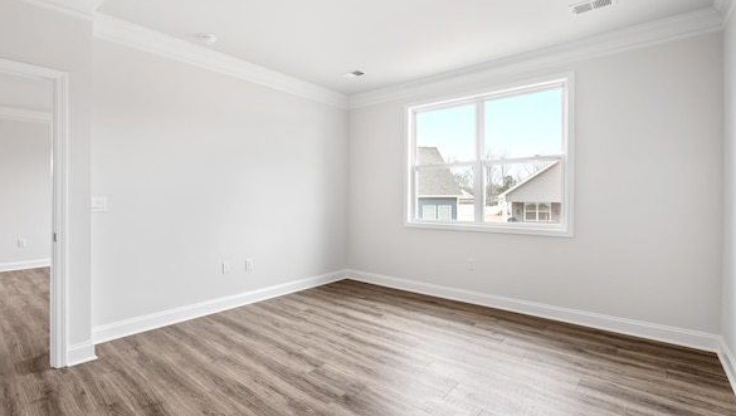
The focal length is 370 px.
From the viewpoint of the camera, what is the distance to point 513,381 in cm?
258

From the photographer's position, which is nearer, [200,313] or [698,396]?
[698,396]

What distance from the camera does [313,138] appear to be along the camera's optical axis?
16.7 feet

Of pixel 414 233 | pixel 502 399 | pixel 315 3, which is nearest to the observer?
pixel 502 399

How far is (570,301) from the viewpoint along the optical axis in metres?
3.77

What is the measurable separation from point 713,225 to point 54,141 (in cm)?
508

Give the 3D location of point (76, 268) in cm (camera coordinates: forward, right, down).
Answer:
(270, -216, 45)

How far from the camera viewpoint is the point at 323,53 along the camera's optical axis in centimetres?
387

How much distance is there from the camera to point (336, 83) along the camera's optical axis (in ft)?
16.2

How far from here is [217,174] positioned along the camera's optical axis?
13.0 ft

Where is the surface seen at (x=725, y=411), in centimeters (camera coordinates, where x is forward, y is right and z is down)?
(226, 206, 118)

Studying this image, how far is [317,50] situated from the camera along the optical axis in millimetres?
3806

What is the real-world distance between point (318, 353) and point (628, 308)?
278 centimetres

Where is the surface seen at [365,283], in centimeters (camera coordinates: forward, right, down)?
(538, -4, 108)

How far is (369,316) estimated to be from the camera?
12.9 feet

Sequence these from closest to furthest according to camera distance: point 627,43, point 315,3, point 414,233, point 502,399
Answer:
1. point 502,399
2. point 315,3
3. point 627,43
4. point 414,233

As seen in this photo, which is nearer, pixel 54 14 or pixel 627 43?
pixel 54 14

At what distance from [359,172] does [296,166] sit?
1.05 meters

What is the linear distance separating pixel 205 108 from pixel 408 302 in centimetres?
312

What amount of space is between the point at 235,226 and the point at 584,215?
3.61m

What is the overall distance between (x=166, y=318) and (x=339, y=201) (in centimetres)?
273

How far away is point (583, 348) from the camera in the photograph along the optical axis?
313 cm
